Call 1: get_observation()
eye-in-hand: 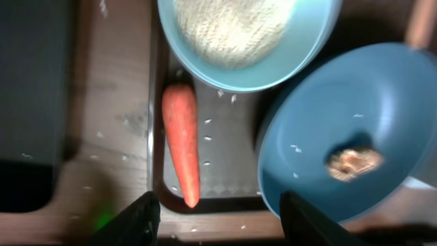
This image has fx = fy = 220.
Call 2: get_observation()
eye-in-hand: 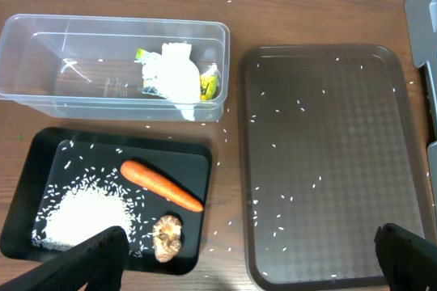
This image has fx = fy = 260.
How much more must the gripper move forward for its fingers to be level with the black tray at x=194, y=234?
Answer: 9.0in
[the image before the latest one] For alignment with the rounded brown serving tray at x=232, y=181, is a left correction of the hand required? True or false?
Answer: False
